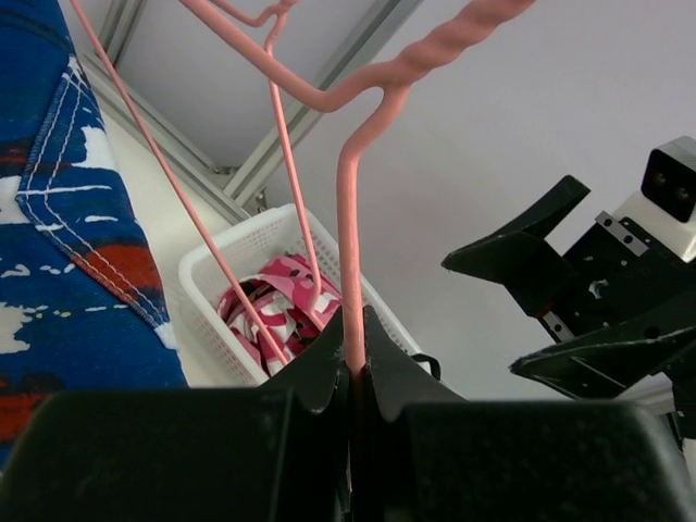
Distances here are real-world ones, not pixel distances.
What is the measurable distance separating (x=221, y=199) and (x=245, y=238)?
0.132 m

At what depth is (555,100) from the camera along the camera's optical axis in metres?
0.515

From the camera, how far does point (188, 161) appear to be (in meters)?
0.658

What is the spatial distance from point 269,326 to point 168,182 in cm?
31.2

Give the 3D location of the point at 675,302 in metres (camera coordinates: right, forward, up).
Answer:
(0.187, 0.244, -0.024)

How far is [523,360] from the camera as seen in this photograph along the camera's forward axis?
0.249 meters

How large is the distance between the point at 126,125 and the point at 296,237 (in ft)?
1.012

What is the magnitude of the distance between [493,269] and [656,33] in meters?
0.351

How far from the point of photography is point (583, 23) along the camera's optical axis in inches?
18.43

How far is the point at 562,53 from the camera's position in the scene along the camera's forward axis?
48.9 cm

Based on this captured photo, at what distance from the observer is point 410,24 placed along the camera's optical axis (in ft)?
1.625

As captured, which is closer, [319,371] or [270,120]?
[319,371]

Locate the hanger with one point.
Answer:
(348,218)

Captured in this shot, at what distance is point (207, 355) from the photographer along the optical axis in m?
0.546

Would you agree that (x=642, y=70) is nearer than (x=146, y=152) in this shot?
Yes

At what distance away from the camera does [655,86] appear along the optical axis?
474 mm

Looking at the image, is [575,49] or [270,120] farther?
[270,120]

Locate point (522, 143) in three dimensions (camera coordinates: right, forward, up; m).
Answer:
(0.221, 0.552, 0.155)
